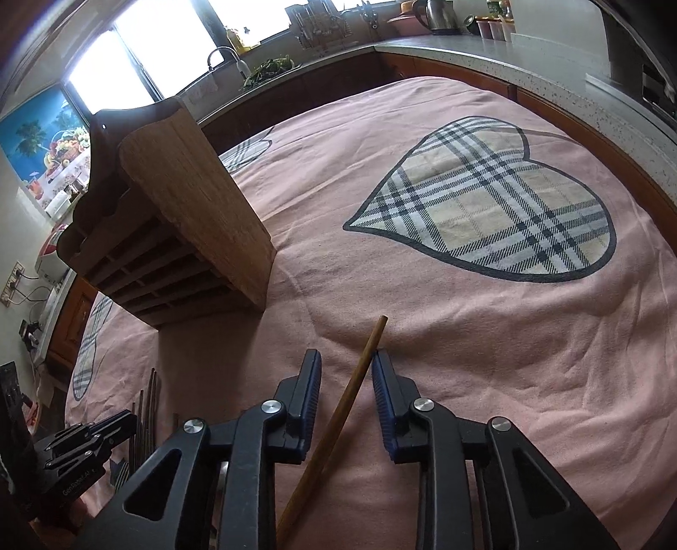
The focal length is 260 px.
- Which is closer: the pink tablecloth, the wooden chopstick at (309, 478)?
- The closer one is the wooden chopstick.
